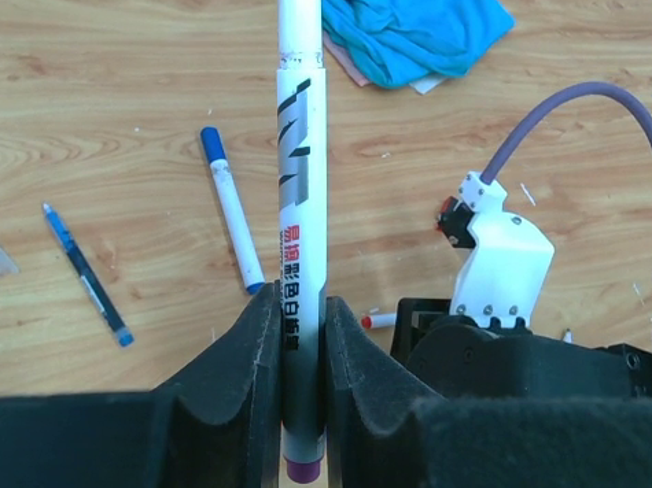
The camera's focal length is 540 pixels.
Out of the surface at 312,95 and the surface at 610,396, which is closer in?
The surface at 312,95.

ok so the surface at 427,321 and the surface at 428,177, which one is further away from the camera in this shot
The surface at 428,177.

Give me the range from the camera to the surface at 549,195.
554 mm.

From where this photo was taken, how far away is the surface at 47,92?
416 mm.

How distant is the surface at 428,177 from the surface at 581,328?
198 mm.

